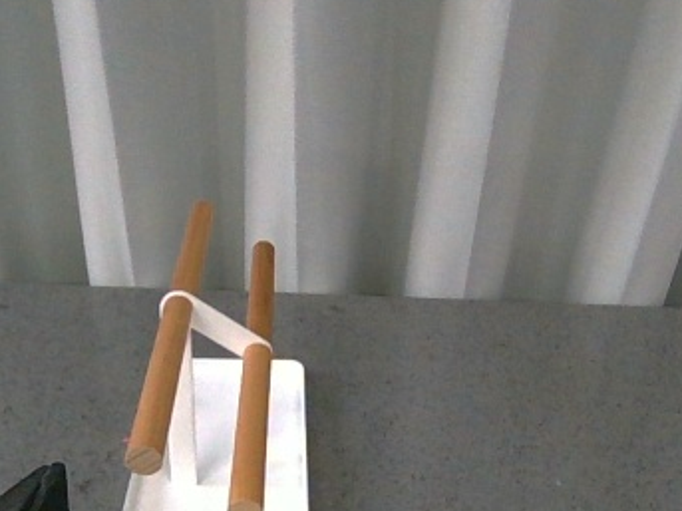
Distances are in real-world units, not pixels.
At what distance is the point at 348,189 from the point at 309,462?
0.257 meters

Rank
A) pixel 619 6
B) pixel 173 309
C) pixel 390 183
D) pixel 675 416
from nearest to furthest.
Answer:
1. pixel 173 309
2. pixel 675 416
3. pixel 619 6
4. pixel 390 183

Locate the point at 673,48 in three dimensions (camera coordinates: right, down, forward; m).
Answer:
(0.249, -0.154, 0.620)

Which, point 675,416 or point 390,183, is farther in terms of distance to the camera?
point 390,183

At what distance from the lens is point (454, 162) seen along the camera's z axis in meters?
0.656

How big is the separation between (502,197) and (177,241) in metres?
0.283

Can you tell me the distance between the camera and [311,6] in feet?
1.935

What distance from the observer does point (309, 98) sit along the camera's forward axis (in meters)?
0.623

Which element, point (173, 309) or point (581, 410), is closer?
point (173, 309)

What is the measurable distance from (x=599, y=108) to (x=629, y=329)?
0.190 m

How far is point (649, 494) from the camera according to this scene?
49.9 cm

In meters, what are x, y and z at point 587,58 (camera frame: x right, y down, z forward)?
(0.195, -0.155, 0.652)

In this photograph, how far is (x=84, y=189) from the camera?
26.16 inches

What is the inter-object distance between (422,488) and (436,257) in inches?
10.16

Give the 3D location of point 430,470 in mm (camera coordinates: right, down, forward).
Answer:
(58, 140, 507)

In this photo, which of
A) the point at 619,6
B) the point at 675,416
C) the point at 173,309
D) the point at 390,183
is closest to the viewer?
the point at 173,309

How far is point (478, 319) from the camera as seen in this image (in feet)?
2.287

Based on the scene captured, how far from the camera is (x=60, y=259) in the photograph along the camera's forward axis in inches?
28.82

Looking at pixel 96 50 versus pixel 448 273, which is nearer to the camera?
pixel 96 50

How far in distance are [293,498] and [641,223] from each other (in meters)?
0.392

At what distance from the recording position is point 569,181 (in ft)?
2.308

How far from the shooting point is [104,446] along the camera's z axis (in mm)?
509

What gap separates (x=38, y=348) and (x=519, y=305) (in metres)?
0.416
